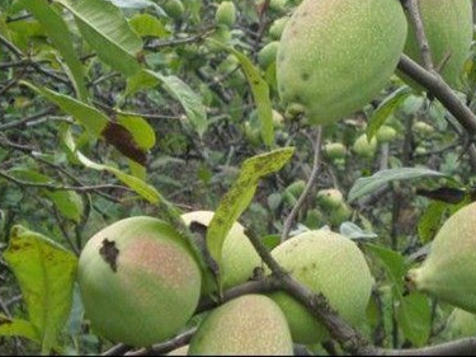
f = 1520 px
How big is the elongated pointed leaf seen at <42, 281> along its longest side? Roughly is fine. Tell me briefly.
I'd guess 0.07 m.

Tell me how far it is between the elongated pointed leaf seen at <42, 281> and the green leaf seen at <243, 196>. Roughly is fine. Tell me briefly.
roughly 0.13 m

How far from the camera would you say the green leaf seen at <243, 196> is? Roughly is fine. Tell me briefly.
It's about 0.85 m away.

